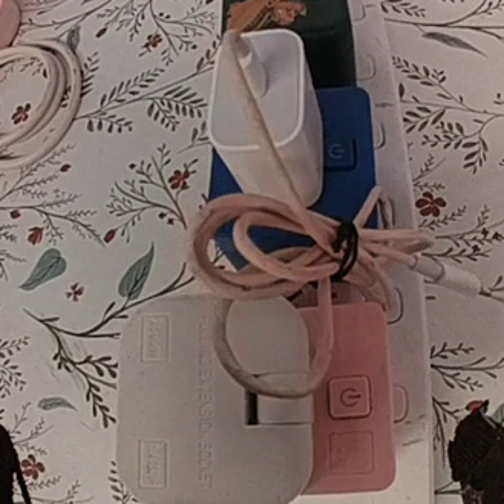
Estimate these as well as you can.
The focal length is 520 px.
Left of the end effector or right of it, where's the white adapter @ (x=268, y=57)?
right
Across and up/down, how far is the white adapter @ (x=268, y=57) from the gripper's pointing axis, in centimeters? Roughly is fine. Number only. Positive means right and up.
1, 6
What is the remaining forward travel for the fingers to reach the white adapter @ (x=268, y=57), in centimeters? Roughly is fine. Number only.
9
